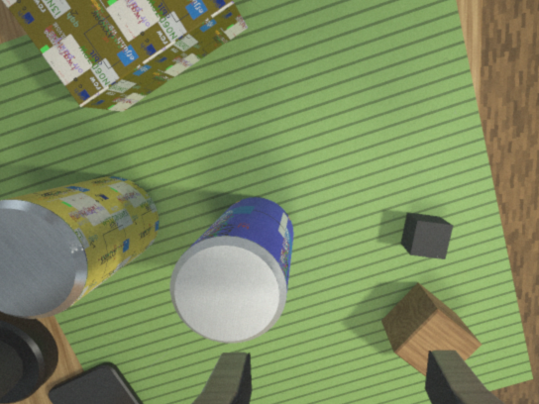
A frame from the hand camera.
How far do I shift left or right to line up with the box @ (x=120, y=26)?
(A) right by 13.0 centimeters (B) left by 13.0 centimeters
(B)
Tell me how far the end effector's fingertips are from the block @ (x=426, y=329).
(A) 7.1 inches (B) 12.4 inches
(A)
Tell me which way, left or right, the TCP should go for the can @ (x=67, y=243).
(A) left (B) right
(A)
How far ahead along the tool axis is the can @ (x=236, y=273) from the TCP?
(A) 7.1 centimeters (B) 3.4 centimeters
(A)
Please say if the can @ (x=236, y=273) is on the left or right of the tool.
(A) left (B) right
(A)
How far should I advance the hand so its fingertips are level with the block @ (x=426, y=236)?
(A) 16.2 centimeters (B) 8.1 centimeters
(A)
